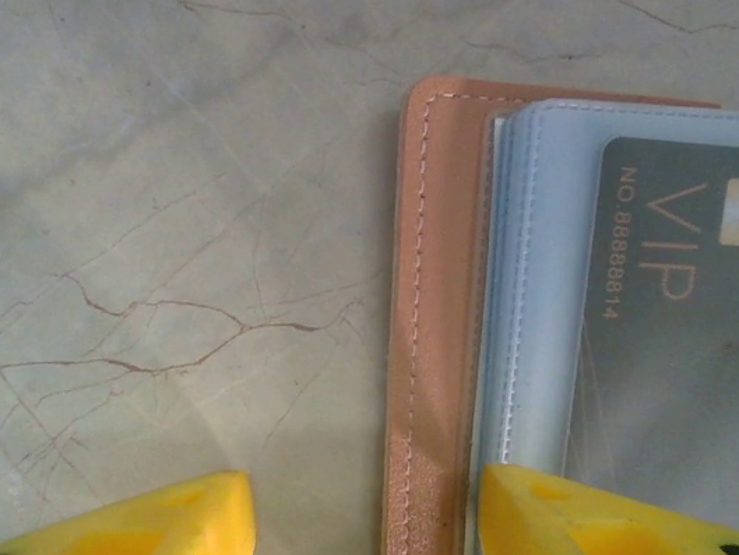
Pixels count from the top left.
Question: Are the camera and the point at x=254, y=56 more than 5 centimetres apart? Return a boolean.
Answer: True

Question: How far is the point at x=391, y=313 to the card holder at x=430, y=299?
Answer: That's roughly 0.7 centimetres.

Question: Find the distance between the card holder at x=430, y=299 and the camera.
Answer: Depth: 9.1 centimetres.

